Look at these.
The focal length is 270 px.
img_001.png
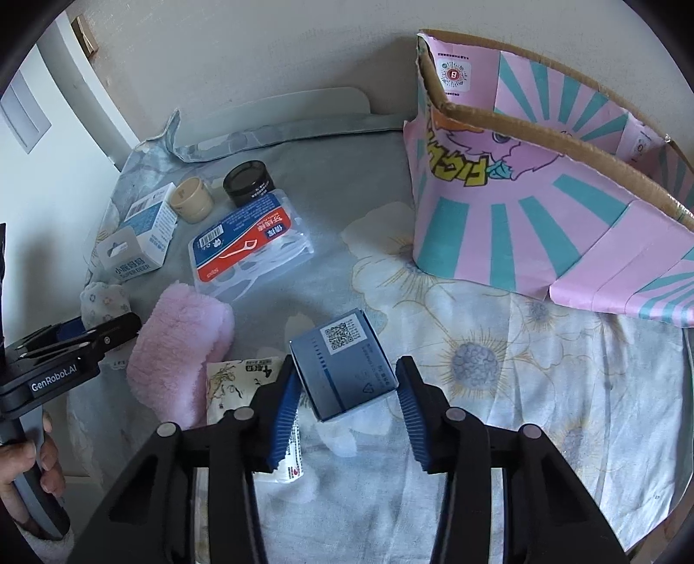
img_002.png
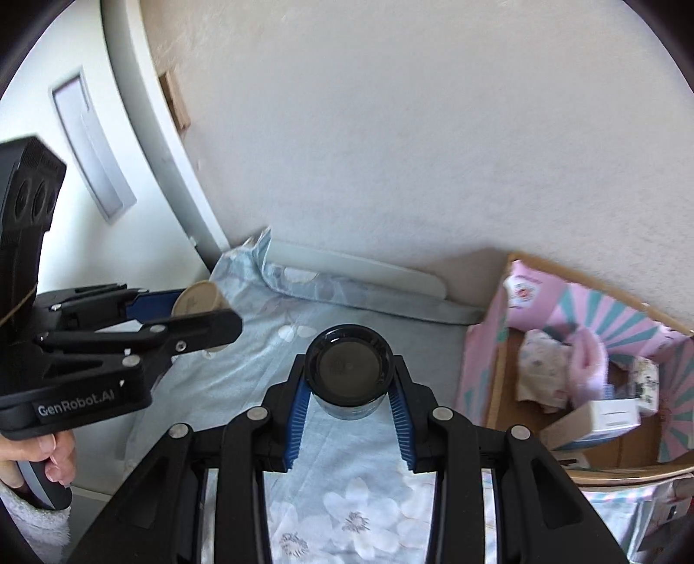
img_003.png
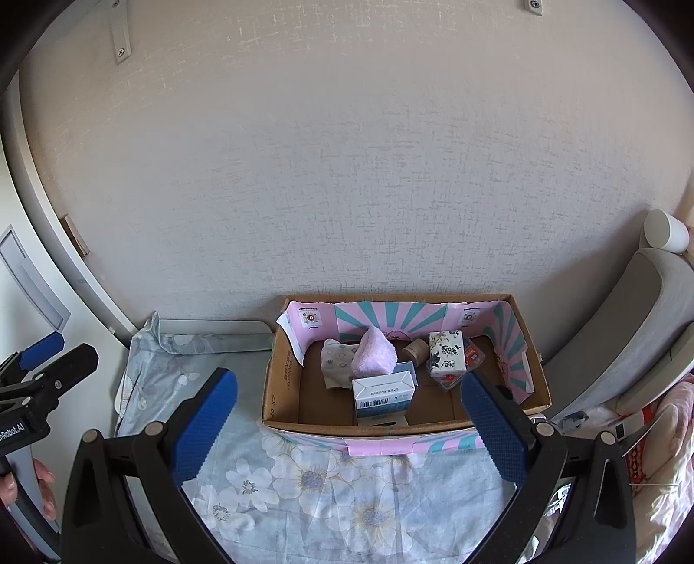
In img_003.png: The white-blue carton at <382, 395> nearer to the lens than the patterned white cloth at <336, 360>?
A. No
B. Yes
B.
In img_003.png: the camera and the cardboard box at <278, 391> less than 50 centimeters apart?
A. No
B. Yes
B.
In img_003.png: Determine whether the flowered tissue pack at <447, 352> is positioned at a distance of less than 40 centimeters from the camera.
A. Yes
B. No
A.
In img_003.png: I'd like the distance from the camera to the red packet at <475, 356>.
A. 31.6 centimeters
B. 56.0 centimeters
A.
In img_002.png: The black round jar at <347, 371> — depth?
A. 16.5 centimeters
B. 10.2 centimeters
B.
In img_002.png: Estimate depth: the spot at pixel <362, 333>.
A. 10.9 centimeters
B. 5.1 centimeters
A.
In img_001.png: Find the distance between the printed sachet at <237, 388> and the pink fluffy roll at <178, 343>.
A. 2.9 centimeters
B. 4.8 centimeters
B.
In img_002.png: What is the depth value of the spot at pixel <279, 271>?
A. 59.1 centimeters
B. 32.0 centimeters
B.
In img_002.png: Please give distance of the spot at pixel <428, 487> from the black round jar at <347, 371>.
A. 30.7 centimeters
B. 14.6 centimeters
B.
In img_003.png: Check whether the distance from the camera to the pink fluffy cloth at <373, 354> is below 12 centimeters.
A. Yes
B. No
B.
